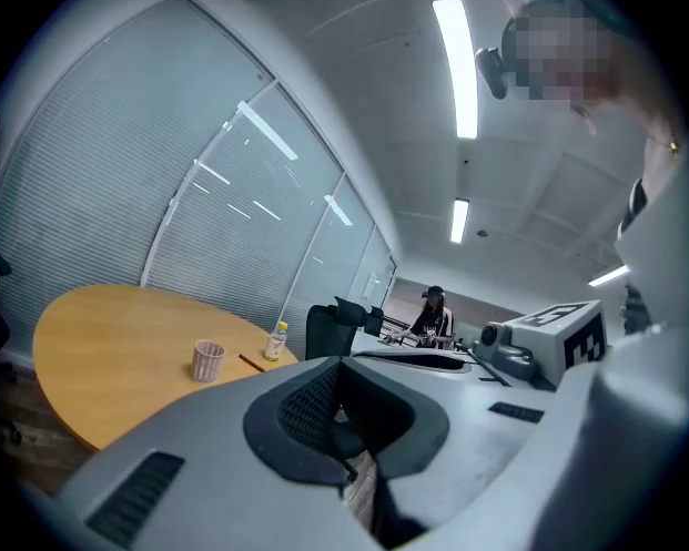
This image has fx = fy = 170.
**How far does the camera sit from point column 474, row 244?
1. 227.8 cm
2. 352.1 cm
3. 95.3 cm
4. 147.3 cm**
2. 352.1 cm

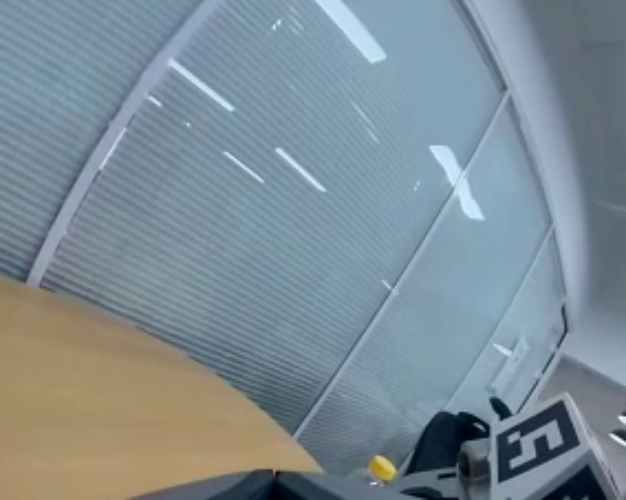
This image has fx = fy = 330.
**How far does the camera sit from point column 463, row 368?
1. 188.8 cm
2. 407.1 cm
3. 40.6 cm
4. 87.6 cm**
1. 188.8 cm

